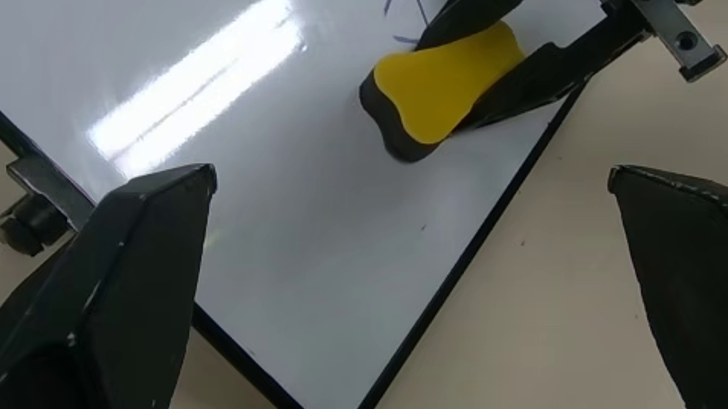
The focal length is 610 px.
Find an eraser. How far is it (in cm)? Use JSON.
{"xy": [446, 86], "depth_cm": 21.8}
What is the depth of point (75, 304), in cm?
6.1
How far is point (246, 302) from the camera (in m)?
0.185
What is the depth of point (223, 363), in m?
0.213
